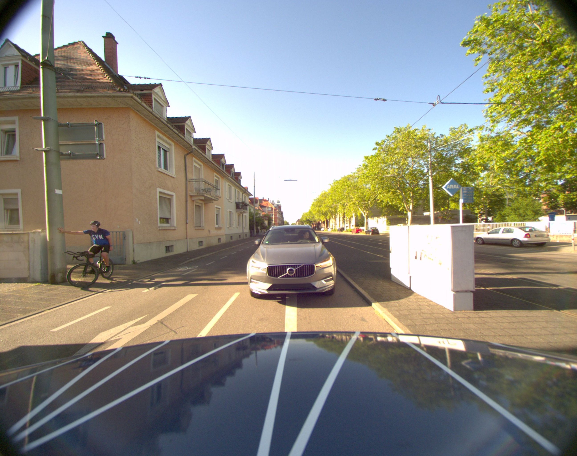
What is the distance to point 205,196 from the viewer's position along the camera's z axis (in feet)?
48.7

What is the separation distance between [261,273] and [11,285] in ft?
25.2

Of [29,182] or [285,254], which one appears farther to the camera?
[29,182]

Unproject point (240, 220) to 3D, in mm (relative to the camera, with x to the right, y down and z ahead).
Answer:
(-7036, -1345, 29093)

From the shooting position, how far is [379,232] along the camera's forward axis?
39.2 meters

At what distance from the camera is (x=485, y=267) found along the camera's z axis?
6.95 metres

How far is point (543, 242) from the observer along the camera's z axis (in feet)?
42.9

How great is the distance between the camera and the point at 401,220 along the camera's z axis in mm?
43527

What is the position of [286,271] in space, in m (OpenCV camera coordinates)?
(-0.05, 0.76, 3.74)

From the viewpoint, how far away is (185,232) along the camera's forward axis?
13.9 meters

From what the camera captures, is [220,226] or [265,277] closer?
[265,277]

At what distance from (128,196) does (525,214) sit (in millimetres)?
35631

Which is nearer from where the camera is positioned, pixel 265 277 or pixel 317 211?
pixel 265 277

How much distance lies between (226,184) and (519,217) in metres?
31.6

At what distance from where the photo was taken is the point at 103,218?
923cm

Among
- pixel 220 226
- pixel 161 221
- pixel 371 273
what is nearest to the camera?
pixel 371 273

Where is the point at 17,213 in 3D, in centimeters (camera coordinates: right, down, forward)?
(-1233, -74, 920)

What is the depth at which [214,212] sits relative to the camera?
19.1 meters

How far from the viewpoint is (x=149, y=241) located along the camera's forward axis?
1035 centimetres

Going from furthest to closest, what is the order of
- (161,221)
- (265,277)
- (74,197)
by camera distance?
(161,221), (74,197), (265,277)

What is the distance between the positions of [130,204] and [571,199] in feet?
203

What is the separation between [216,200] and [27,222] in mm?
9858

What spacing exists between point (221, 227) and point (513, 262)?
20.6m
